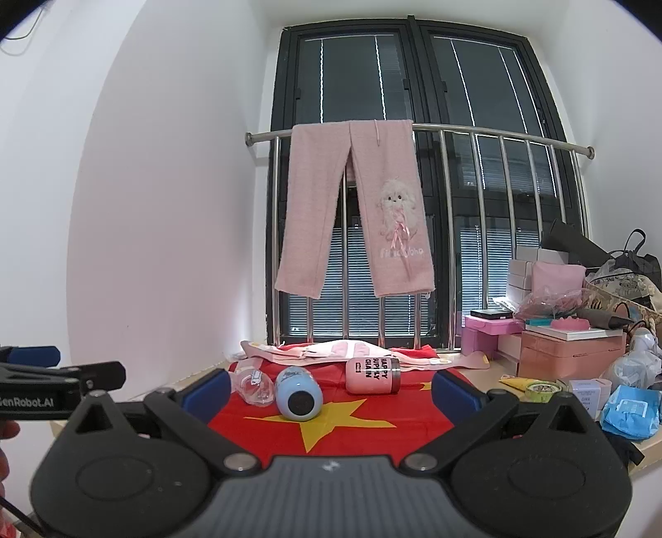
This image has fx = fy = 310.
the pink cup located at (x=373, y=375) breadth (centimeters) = 8.2
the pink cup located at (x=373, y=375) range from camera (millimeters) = 639
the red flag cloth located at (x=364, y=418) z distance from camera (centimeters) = 52.8
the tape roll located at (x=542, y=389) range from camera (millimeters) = 487
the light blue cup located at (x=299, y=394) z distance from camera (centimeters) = 50.7
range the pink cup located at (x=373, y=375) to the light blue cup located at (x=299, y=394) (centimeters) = 19.5
